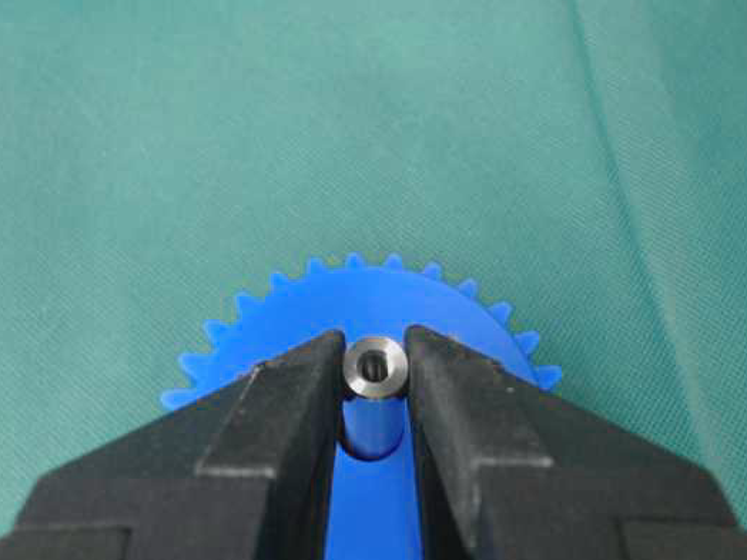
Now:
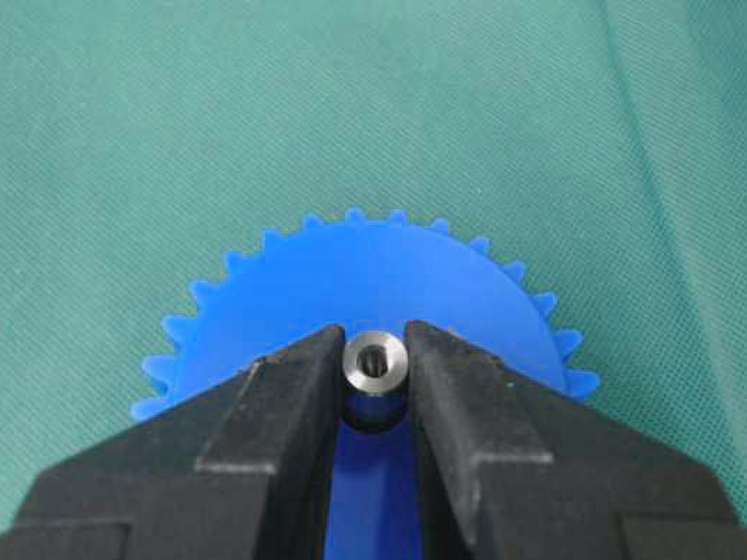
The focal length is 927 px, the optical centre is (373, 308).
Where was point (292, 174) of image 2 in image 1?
[298, 219]
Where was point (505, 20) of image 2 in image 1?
[495, 74]
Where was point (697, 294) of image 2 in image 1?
[672, 330]
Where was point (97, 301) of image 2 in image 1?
[118, 337]
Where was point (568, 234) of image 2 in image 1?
[552, 274]
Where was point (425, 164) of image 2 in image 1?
[420, 209]
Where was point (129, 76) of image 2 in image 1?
[146, 127]
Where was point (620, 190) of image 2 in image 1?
[601, 233]
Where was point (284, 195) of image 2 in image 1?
[290, 239]
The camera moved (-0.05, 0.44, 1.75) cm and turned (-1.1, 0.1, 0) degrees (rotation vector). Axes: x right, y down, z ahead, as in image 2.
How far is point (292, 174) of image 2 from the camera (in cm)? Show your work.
Match in image 1: (298, 219)
Lens distortion: small
Without the rotation = (298, 219) rotated by (1.1, -0.1, 0) degrees = (296, 201)
Shift in y = 201 − 174 = 27 px
Pixels from centre = 201 − 308 = -107 px
Depth = (focal length × move down − pixels from centre × move ahead) ÷ shift = (927 × 0.44 − (-107) × 1.75) ÷ 27 = (407.88 − (-187.25)) ÷ 27 = 595.13 ÷ 27 = 22.0 cm
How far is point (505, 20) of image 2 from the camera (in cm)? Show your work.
Match in image 1: (495, 74)
Lens distortion: small
Without the rotation = (495, 74) rotated by (1.1, -0.1, 0) degrees = (494, 55)
Shift in y = 55 − 20 = 35 px
Pixels from centre = 55 − 308 = -253 px
Depth = (focal length × move down − pixels from centre × move ahead) ÷ shift = (927 × 0.44 − (-253) × 1.75) ÷ 35 = (407.88 − (-442.75)) ÷ 35 = 850.63 ÷ 35 = 24.3 cm
